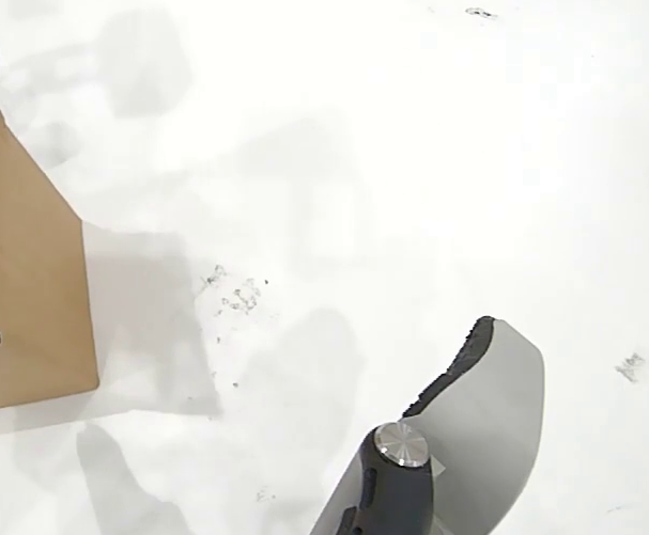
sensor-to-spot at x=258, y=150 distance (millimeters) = 231
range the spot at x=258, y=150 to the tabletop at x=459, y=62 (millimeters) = 94
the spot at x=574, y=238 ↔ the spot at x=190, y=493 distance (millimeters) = 168
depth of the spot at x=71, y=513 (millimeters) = 170
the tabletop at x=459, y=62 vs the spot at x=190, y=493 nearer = spot at x=190, y=493
